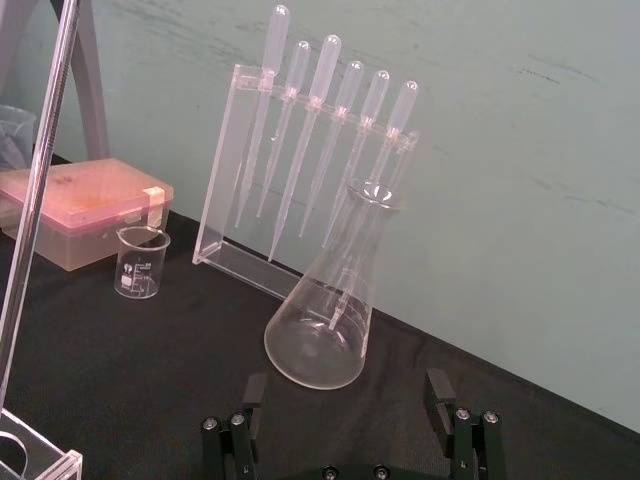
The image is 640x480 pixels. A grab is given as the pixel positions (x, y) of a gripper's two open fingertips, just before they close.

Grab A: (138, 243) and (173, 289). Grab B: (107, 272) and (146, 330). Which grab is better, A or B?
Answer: A

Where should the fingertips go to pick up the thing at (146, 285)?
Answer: [[100, 263], [178, 270]]

